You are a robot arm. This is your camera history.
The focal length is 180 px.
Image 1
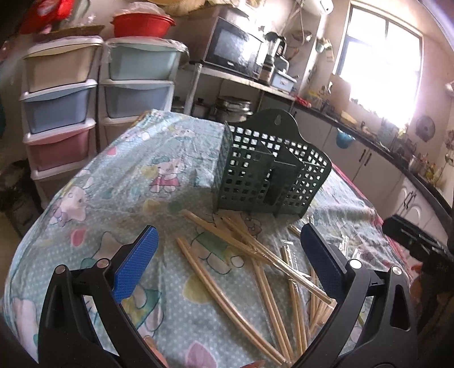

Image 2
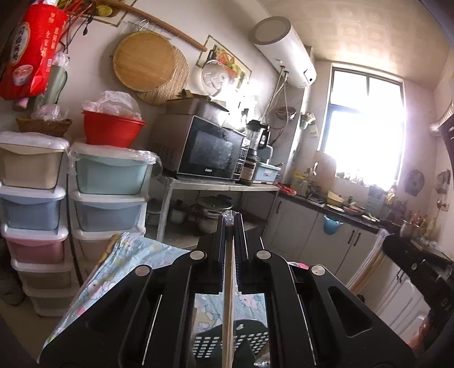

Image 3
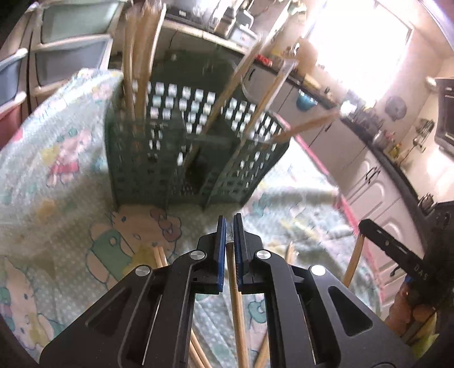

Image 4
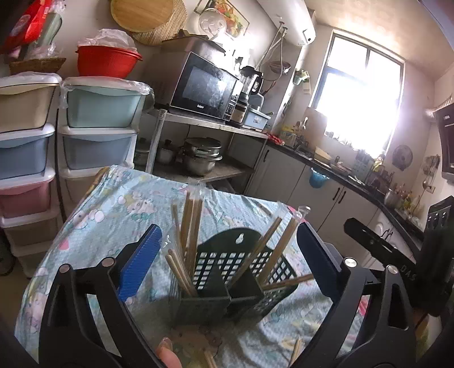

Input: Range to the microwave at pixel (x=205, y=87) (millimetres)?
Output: 744
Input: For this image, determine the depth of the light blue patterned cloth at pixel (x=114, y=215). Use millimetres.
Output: 348
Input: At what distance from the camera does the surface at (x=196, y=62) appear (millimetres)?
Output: 619
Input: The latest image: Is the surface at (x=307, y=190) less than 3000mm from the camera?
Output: yep
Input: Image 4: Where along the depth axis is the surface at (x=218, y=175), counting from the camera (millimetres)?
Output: 1220
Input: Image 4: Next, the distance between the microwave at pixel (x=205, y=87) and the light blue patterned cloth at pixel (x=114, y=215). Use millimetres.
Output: 675
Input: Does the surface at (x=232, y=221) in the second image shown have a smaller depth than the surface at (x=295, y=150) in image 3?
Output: yep
